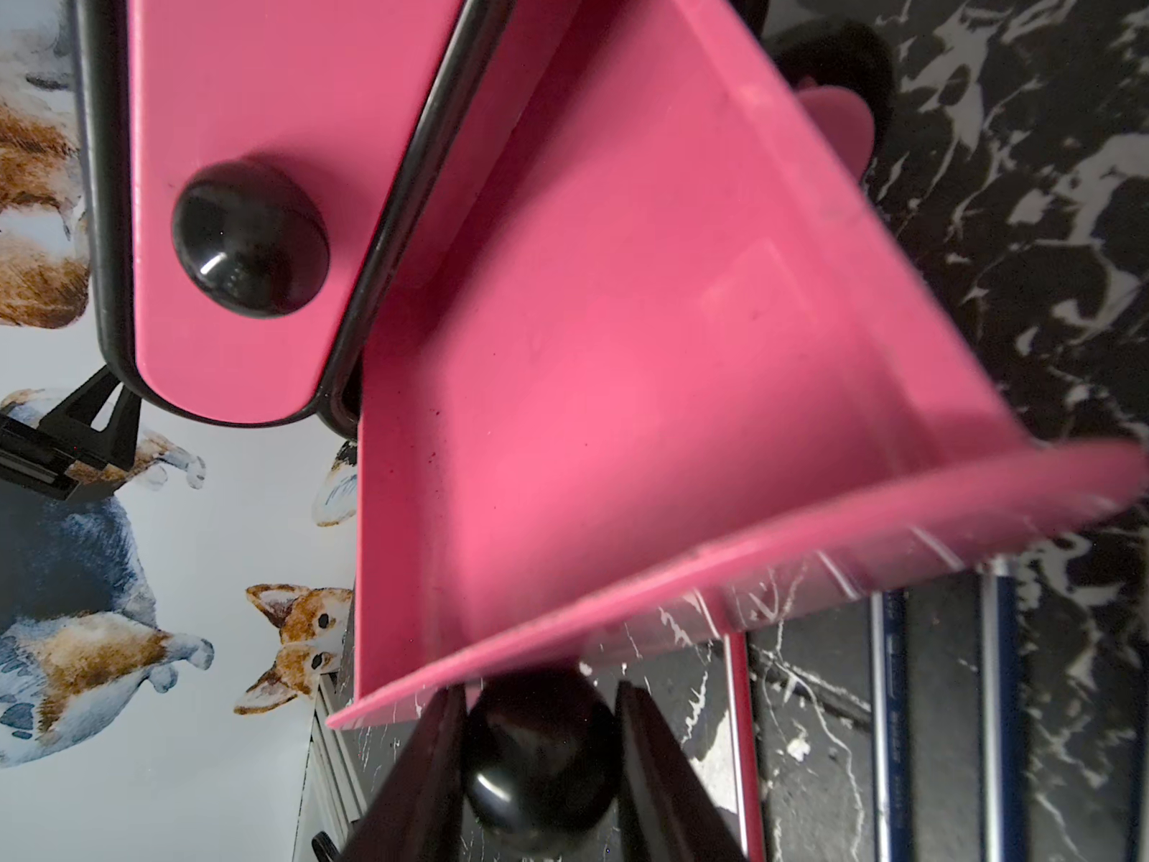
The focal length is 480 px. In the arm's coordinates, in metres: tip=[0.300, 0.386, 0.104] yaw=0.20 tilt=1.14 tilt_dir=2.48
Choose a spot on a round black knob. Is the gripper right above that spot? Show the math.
Round black knob: pixel (538, 768)
Where the gripper would land: (796, 675)
Error right in the picture ≈ 0.016 m (measured in the arm's xy plane; from this camera angle, the point appears left of the landing spot)
Error up in the picture ≈ -0.003 m
Picture right, in the arm's axes = (cos(yaw), sin(yaw)) = (cos(0.20), sin(0.20)) = (0.980, 0.199)
Picture up, in the arm's axes = (-sin(yaw), cos(yaw)) = (-0.199, 0.980)
Move = error right × picture right + error up × picture up = 0.016 × (0.980, 0.199) + (-0.003) × (-0.199, 0.980) = (0.016, 0.000) m
Goal = tip + move = (0.300, 0.386) + (0.016, 0.000) = (0.316, 0.386) m
Distance to move = √(0.016² + 0.000²) = 0.016 m
Lined up (within 0.02 m)? 0.016 < 0.02, so yes
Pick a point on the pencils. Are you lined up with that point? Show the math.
Pencils: pixel (994, 709)
Where the gripper would land: (796, 675)
Error right in the picture ≈ 0.046 m
Error up in the picture ≈ -0.001 m
Picture right, in the arm's axes = (cos(yaw), sin(yaw)) = (cos(0.20), sin(0.20)) = (0.980, 0.199)
Picture up, in the arm's axes = (-sin(yaw), cos(yaw)) = (-0.199, 0.980)
Move = error right × picture right + error up × picture up = 0.046 × (0.980, 0.199) + (-0.001) × (-0.199, 0.980) = (0.045, 0.008) m
Goal = tip + move = (0.300, 0.386) + (0.045, 0.008) = (0.345, 0.394) m
Distance to move = √(0.045² + 0.008²) = 0.046 m
Lined up (within 0.02 m)? 0.046 ≥ 0.02, so no
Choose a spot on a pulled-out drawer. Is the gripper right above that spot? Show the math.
Pulled-out drawer: pixel (620, 335)
Where the gripper would land: (796, 675)
Error right in the picture ≈ 0.011 m (measured in the arm's xy plane; from this camera angle, the point appears left of the landing spot)
Error up in the picture ≈ 0.076 m
Picture right, in the arm's axes = (cos(yaw), sin(yaw)) = (cos(0.20), sin(0.20)) = (0.980, 0.199)
Picture up, in the arm's axes = (-sin(yaw), cos(yaw)) = (-0.199, 0.980)
Move = error right × picture right + error up × picture up = 0.011 × (0.980, 0.199) + 0.076 × (-0.199, 0.980) = (-0.004, 0.077) m
Goal = tip + move = (0.300, 0.386) + (-0.004, 0.077) = (0.296, 0.463) m
Distance to move = √((-0.004)² + 0.077²) = 0.077 m
Lined up (within 0.02 m)? 0.077 ≥ 0.02, so no
